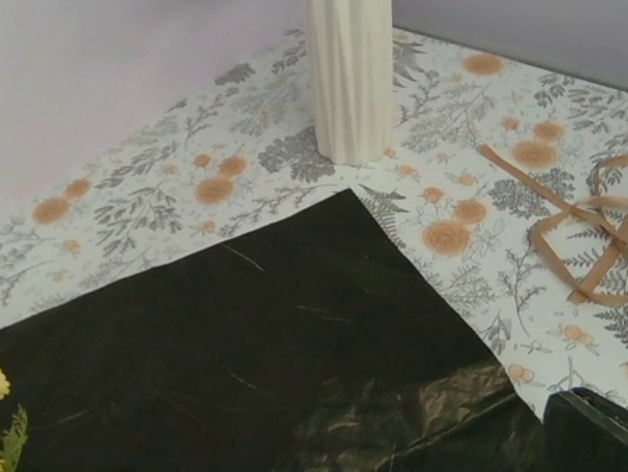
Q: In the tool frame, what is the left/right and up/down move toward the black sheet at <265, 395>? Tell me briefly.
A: You'd move 0.7 cm right and 25.2 cm down.
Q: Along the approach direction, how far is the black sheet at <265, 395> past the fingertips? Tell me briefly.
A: 27.9 cm.
